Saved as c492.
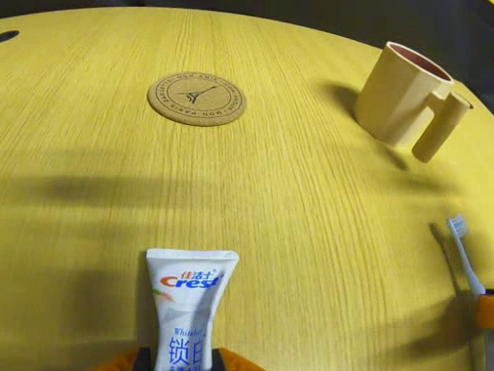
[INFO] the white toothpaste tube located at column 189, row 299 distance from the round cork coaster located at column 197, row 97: 22.7 centimeters.
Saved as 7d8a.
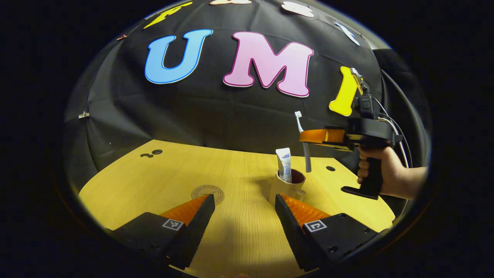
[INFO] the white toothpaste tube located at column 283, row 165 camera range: 27.3 centimeters.
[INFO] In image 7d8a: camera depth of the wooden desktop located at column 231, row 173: 42.8 centimeters.
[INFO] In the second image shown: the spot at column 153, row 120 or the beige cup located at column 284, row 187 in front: The beige cup located at column 284, row 187.
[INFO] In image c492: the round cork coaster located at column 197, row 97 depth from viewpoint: 29.4 centimeters.
